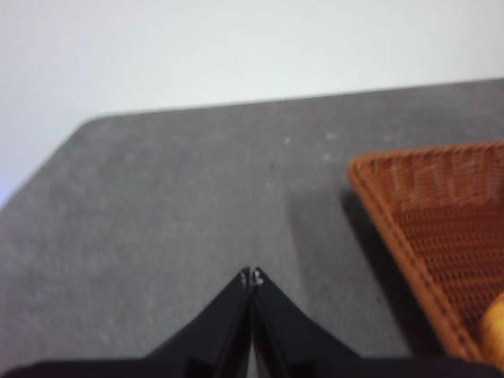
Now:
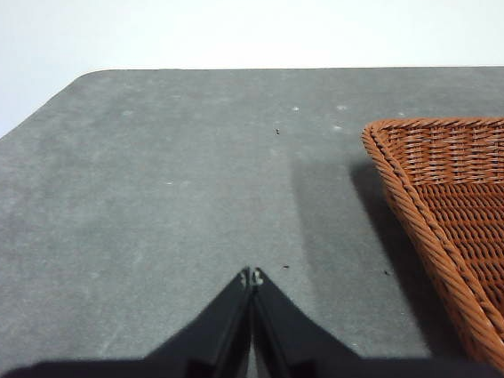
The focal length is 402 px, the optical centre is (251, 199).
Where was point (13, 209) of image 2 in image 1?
[32, 262]
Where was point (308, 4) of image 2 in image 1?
[291, 39]
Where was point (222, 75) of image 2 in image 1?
[216, 111]
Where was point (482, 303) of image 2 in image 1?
[454, 329]
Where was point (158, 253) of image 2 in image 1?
[167, 296]
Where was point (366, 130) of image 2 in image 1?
[351, 165]
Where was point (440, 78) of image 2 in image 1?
[423, 98]
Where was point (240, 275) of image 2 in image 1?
on the gripper
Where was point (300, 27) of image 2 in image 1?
[286, 61]
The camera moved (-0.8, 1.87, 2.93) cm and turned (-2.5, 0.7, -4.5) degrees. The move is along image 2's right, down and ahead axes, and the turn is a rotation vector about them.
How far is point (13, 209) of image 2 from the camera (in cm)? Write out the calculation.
In image 1: (32, 262)
Lens distortion: small
Without the rotation = (32, 262) rotated by (2.5, -0.7, 4.5) degrees = (23, 227)
Disparity in y = 227 - 209 = 18 px
Pixels from centre = 227 - 199 = 28 px
Depth = (focal length · move down - pixels from centre · move ahead) / disparity = (402 · 1.87 - 28 · 2.93) / 18 = (751.74 - 82.04) / 18 = 669.7 / 18 = 37.2 cm
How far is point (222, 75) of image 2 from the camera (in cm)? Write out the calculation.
In image 1: (216, 111)
Lens distortion: small
Without the rotation = (216, 111) rotated by (2.5, -0.7, 4.5) degrees = (218, 90)
Disparity in y = 90 - 75 = 15 px
Pixels from centre = 90 - 199 = -109 px
Depth = (focal length · move down - pixels from centre · move ahead) / disparity = (402 · 1.87 - (-109) · 2.93) / 15 = (751.74 - (-319.37)) / 15 = 1071.11 / 15 = 71.4 cm
